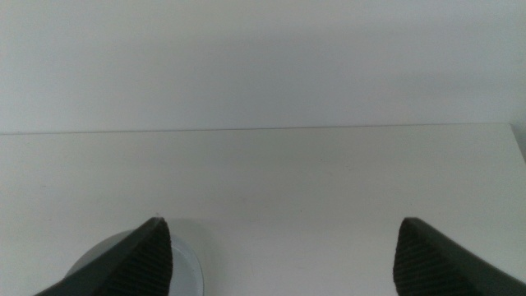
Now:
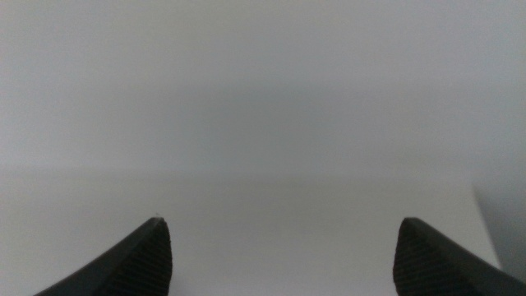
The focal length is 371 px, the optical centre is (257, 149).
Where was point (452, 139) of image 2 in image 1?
[494, 73]
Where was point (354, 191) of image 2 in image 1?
[384, 135]
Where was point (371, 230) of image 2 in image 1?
[403, 177]
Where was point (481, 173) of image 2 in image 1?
[524, 109]
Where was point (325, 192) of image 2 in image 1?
[352, 139]
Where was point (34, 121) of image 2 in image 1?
[46, 83]
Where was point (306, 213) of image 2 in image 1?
[332, 163]
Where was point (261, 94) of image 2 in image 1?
[279, 38]
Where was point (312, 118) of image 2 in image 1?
[336, 61]
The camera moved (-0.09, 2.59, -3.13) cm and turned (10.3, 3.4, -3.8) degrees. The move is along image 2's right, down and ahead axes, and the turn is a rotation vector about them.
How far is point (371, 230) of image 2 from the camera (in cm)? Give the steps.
Same point in image 1: (403, 177)
Lens distortion: small
Without the rotation = (403, 177) rotated by (-10.3, -3.4, 3.8) degrees = (378, 254)
Parallax in y = 254 - 230 = 24 px
Pixels from centre = 254 - 149 = 105 px
Depth = (focal length * move down - pixels from centre * move ahead) / parallax = (371 * 2.59 - 105 * (-3.13)) / 24 = (960.89 - (-328.65)) / 24 = 1289.54 / 24 = 53.7 cm
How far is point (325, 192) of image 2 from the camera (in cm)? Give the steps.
Same point in image 1: (352, 139)
Lens distortion: small
Without the rotation = (352, 139) rotated by (-10.3, -3.4, 3.8) degrees = (328, 211)
Parallax in y = 211 - 192 = 19 px
Pixels from centre = 211 - 149 = 62 px
Depth = (focal length * move down - pixels from centre * move ahead) / parallax = (371 * 2.59 - 62 * (-3.13)) / 19 = (960.89 - (-194.06)) / 19 = 1154.95 / 19 = 60.8 cm
